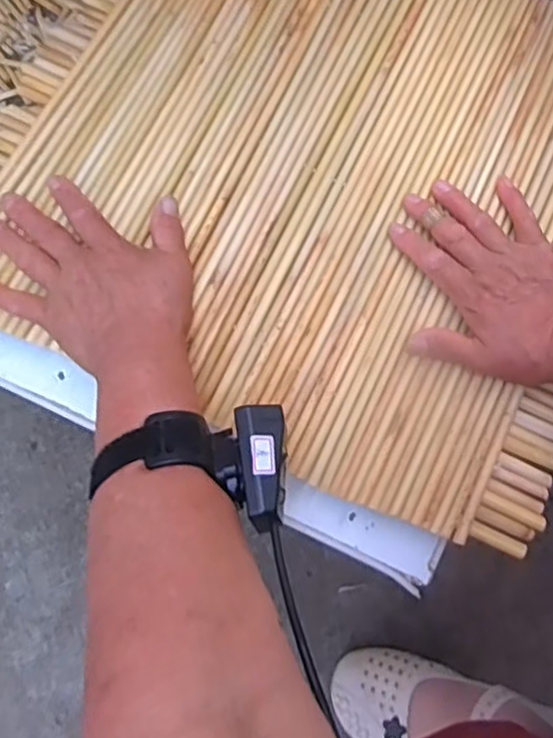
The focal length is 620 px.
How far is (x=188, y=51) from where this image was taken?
0.490 m

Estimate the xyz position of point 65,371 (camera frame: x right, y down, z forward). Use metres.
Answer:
(-0.150, -0.005, 0.504)

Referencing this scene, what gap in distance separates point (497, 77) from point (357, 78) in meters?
0.115

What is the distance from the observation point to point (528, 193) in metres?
0.435

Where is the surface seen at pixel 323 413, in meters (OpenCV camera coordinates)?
(0.037, 0.028, 0.445)

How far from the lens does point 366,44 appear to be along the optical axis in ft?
1.526

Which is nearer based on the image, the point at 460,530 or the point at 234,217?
the point at 460,530

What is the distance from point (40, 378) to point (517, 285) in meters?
0.356

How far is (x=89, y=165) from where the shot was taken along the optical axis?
49.4 centimetres

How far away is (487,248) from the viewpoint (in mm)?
415

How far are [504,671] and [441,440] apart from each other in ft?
1.152

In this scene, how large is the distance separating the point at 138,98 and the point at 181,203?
10.1 centimetres

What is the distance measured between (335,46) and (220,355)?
0.867 feet

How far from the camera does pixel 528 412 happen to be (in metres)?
0.428

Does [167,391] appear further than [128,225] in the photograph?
No

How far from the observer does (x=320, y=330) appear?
1.483 ft

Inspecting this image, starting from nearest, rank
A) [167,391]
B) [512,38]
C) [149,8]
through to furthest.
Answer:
[167,391] → [512,38] → [149,8]

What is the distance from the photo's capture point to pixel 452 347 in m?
0.412

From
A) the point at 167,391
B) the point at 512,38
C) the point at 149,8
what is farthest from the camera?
the point at 149,8

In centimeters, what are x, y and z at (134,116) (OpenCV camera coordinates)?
(-10.9, -20.3, 49.6)

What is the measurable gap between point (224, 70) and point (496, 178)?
23.6 cm

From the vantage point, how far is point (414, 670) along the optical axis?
2.041 feet

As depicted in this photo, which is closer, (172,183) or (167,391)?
(167,391)
